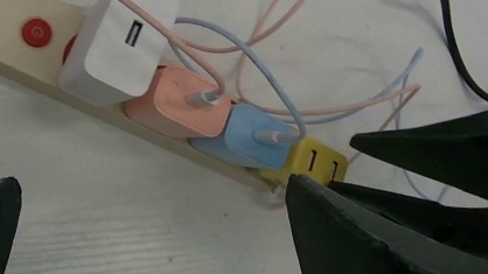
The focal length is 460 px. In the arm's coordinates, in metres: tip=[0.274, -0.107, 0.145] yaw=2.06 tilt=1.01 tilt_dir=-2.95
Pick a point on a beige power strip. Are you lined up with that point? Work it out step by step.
Beige power strip: pixel (22, 29)
Where the gripper would land if lowered straight down: (63, 168)
Gap right in the image ≈ -0.030 m
Gap up in the image ≈ 0.073 m
Image right, in the arm's axes = (cos(yaw), sin(yaw)) = (cos(2.06), sin(2.06)) = (-0.470, 0.883)
Image up, in the arm's axes = (-sin(yaw), cos(yaw)) = (-0.883, -0.470)
Move = gap right × image right + gap up × image up = -0.030 × (-0.470, 0.883) + 0.073 × (-0.883, -0.470) = (-0.050, -0.061) m
New position = tip + move = (0.274, -0.107) + (-0.050, -0.061) = (0.224, -0.168) m
Length of the move = √((-0.050)² + (-0.061)²) = 0.079 m
Lined up (within 0.02 m)? 0.079 ≥ 0.02, so no
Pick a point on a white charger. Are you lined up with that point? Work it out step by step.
White charger: pixel (113, 61)
Where the gripper would land if lowered straight down: (63, 168)
Gap right in the image ≈ 0.002 m
Gap up in the image ≈ 0.049 m
Image right, in the arm's axes = (cos(yaw), sin(yaw)) = (cos(2.06), sin(2.06)) = (-0.470, 0.883)
Image up, in the arm's axes = (-sin(yaw), cos(yaw)) = (-0.883, -0.470)
Move = gap right × image right + gap up × image up = 0.002 × (-0.470, 0.883) + 0.049 × (-0.883, -0.470) = (-0.044, -0.021) m
New position = tip + move = (0.274, -0.107) + (-0.044, -0.021) = (0.230, -0.128) m
Length of the move = √((-0.044)² + (-0.021)²) = 0.049 m
Lined up (within 0.02 m)? 0.049 ≥ 0.02, so no
